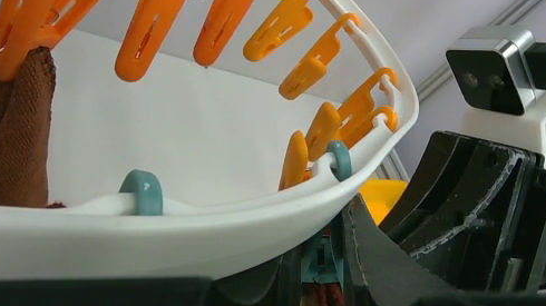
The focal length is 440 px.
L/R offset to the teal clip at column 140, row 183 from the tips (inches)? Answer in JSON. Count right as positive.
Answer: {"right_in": -1.3}
